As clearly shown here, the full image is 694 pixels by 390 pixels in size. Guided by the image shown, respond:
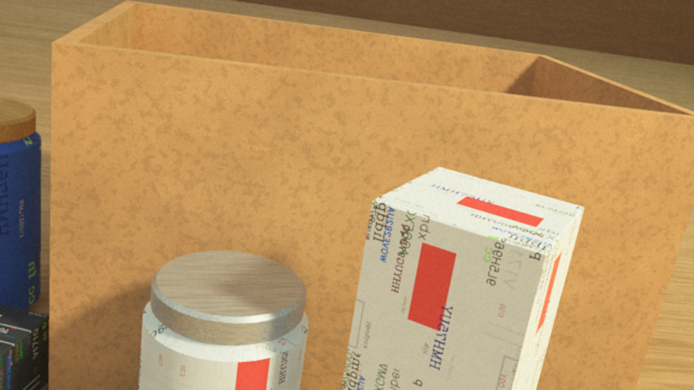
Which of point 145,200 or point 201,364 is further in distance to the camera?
point 145,200

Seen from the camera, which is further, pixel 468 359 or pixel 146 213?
pixel 146 213

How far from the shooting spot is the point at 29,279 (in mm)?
514

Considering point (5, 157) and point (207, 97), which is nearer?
point (207, 97)

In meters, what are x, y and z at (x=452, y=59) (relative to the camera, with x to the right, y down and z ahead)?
(0.096, -0.123, 0.646)

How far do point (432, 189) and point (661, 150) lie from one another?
0.638 ft

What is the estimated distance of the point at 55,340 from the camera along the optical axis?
0.411 metres

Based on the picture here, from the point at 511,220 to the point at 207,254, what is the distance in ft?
0.554

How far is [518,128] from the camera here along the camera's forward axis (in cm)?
40.8

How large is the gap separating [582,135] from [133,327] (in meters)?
0.286

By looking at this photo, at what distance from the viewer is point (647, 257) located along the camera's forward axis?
451 mm

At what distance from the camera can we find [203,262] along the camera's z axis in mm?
366

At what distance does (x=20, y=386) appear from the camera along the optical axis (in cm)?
41.9

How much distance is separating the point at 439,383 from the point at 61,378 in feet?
0.812

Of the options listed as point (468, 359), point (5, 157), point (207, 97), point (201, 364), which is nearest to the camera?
point (468, 359)

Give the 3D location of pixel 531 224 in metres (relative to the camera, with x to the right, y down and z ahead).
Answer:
(0.073, 0.012, 0.282)

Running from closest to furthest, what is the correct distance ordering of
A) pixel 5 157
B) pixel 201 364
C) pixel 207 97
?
pixel 201 364 < pixel 207 97 < pixel 5 157

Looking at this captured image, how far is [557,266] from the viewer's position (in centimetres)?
29.0

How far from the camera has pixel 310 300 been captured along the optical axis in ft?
1.398

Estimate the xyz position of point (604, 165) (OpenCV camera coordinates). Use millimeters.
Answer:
(154, -17, 424)

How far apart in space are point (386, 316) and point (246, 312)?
7.0 centimetres

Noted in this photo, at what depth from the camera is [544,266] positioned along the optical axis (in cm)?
25.8

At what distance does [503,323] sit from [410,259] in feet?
0.141
